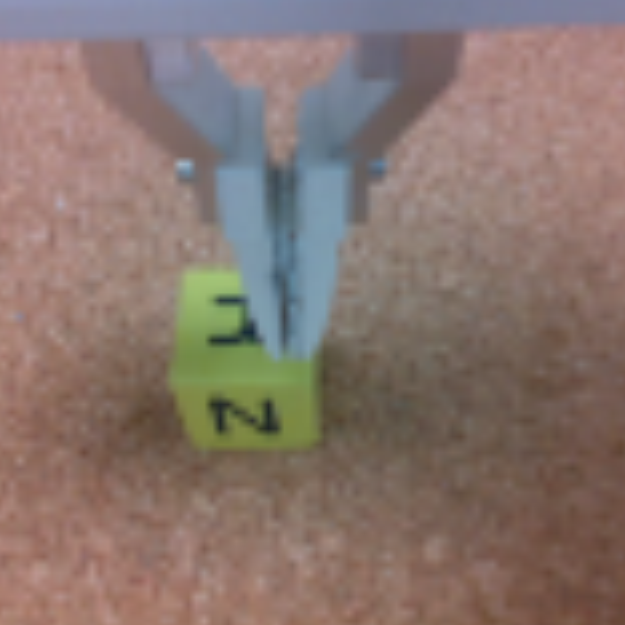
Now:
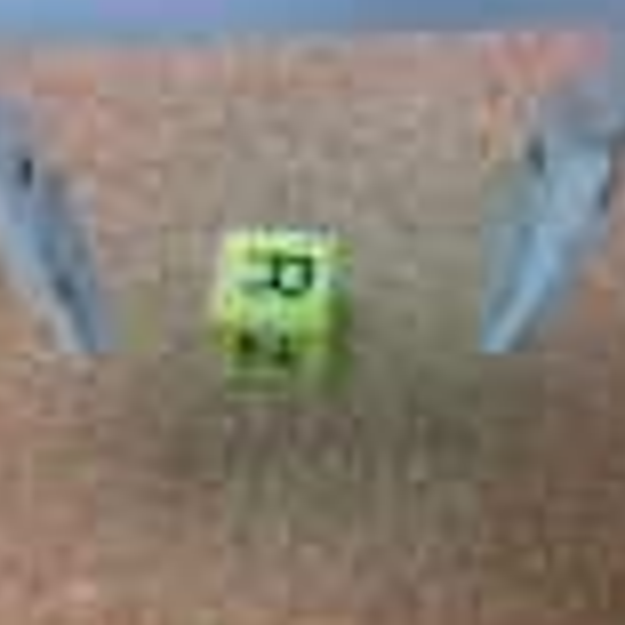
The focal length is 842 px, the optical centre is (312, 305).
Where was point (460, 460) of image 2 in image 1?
[485, 535]
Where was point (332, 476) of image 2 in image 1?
[331, 564]
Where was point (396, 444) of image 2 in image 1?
[406, 519]
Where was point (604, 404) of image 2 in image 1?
out of view
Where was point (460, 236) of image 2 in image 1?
[464, 264]
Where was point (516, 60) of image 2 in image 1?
[512, 65]
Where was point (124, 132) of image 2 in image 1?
[73, 169]
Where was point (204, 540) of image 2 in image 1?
out of view
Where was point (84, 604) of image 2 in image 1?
out of view
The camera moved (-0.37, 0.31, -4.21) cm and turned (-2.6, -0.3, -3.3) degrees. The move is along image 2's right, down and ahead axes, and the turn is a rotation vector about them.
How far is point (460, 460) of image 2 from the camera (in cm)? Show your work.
In image 1: (485, 535)
Lens distortion: small
With the camera's turn undone = (485, 535) rotated by (2.6, 0.3, 3.3) degrees = (475, 504)
Shift in y = 504 − 460 = 44 px
Pixels from centre = 504 − 305 = 199 px
Depth = (focal length × move down − pixels from centre × move ahead) / shift = (842 × 0.31 − 199 × (-4.21)) / 44 = (261.02 − (-837.79)) / 44 = 1098.81 / 44 = 25.0 cm
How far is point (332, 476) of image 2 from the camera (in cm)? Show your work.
In image 1: (331, 564)
Lens distortion: small
With the camera's turn undone = (331, 564) rotated by (2.6, 0.3, 3.3) degrees = (321, 524)
Shift in y = 524 − 476 = 48 px
Pixels from centre = 524 − 305 = 219 px
Depth = (focal length × move down − pixels from centre × move ahead) / shift = (842 × 0.31 − 219 × (-4.21)) / 48 = (261.02 − (-921.99)) / 48 = 1183.01 / 48 = 24.6 cm
